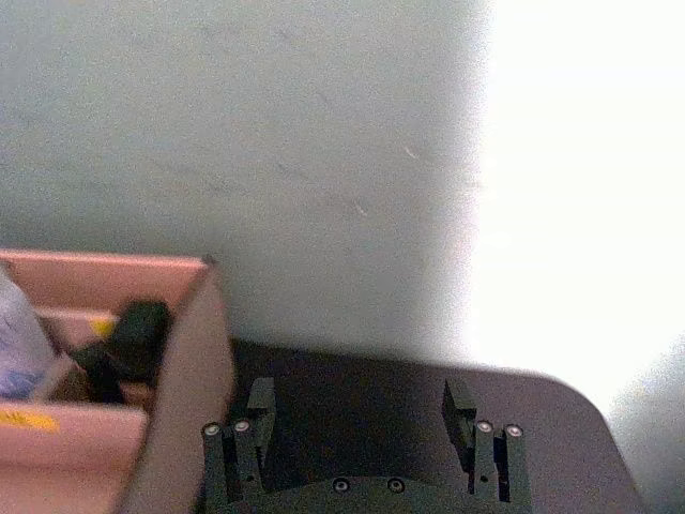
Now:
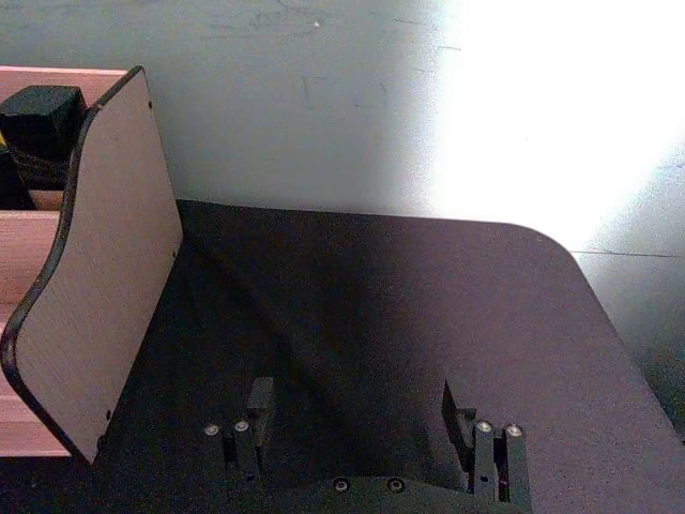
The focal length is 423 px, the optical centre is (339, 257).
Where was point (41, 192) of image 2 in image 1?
[134, 388]
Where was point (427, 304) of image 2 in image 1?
[457, 471]
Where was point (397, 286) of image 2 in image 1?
[429, 448]
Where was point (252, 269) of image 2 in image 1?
[295, 422]
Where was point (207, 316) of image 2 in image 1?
hidden
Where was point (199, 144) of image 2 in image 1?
[254, 293]
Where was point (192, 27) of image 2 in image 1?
[255, 210]
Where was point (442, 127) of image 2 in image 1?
[473, 290]
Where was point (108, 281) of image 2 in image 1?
[176, 458]
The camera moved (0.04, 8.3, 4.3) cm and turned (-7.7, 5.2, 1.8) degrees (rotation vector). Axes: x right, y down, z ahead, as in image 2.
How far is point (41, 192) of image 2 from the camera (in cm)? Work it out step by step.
In image 1: (134, 388)
Lens distortion: small
Corrected for the turn = (134, 388) rotated by (7.7, -5.2, -1.8) degrees = (96, 340)
Shift in y = 340 - 192 = 148 px
Pixels from centre = 340 - 257 = 83 px
Depth = (focal length * move down - pixels from centre * move ahead) / shift = (423 * 8.3 - 83 * 4.3) / 148 = (3510.9 - 356.9) / 148 = 3154 / 148 = 21.3 cm
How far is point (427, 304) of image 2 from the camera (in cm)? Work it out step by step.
In image 1: (457, 471)
Lens distortion: small
Corrected for the turn = (457, 471) rotated by (7.7, -5.2, -1.8) degrees = (417, 397)
Shift in y = 397 - 304 = 93 px
Pixels from centre = 397 - 257 = 140 px
Depth = (focal length * move down - pixels from centre * move ahead) / shift = (423 * 8.3 - 140 * 4.3) / 93 = (3510.9 - 602) / 93 = 2908.9 / 93 = 31.3 cm
